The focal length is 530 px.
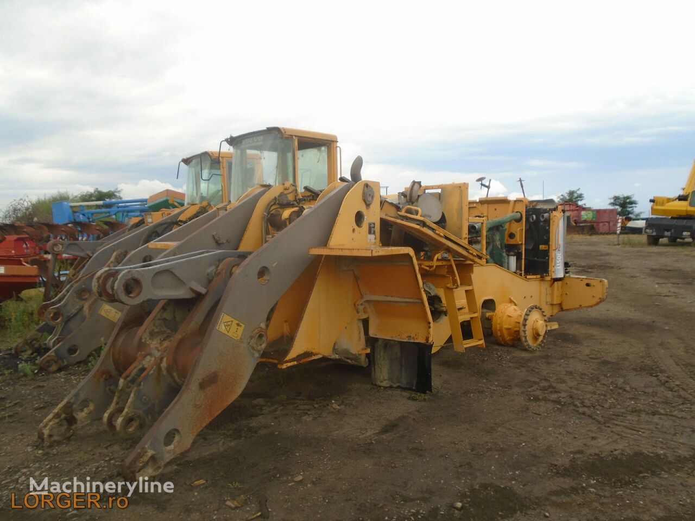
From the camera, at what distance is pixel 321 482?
10.8 ft

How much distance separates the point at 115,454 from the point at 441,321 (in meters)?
3.30

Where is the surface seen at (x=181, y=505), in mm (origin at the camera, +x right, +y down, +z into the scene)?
(-949, 1398, 3016)

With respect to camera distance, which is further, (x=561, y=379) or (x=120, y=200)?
(x=120, y=200)

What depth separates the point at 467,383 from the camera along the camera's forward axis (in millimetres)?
5465

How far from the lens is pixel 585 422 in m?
4.39

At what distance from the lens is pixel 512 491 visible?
10.6 ft

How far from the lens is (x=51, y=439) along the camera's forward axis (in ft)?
12.3

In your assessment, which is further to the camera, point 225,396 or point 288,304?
point 288,304

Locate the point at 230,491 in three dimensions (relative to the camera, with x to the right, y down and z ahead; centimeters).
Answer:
(-70, 138, 316)

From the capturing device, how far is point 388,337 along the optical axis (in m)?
4.73

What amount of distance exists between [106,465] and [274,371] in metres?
2.17

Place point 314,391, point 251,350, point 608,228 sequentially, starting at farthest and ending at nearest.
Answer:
point 608,228
point 314,391
point 251,350

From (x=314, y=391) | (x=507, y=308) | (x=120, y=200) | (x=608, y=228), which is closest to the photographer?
(x=314, y=391)

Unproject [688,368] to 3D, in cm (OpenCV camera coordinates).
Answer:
(383, 121, 595)

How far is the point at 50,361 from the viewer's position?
5672 millimetres

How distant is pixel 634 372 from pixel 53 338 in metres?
6.50

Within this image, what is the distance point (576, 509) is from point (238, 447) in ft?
7.27

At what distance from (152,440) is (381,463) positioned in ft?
4.92

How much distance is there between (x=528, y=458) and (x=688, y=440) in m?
1.36

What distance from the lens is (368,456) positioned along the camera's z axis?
368cm

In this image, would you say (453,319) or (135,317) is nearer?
(135,317)

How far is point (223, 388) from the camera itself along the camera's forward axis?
338 cm
